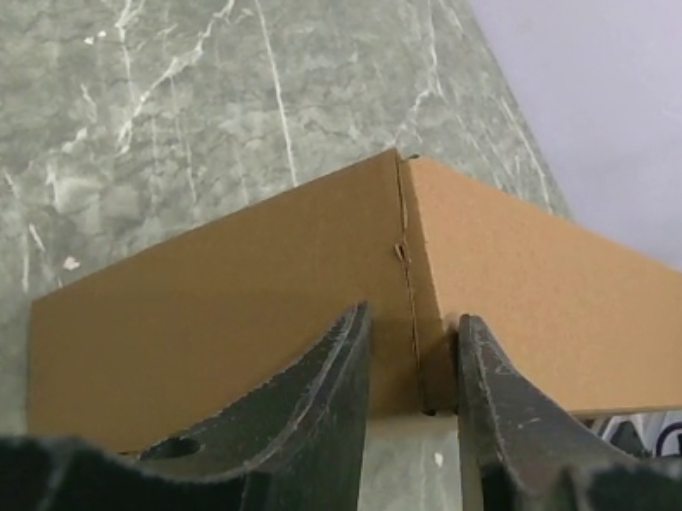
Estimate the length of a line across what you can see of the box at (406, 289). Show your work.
Physical size ≈ 25.7 cm
Endpoints: (32, 318), (669, 269)
Size in the image = √((669 - 32)² + (318 - 269)²) = 639 px
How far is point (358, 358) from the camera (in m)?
0.13
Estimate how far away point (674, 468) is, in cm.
3.4
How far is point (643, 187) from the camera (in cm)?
78.6
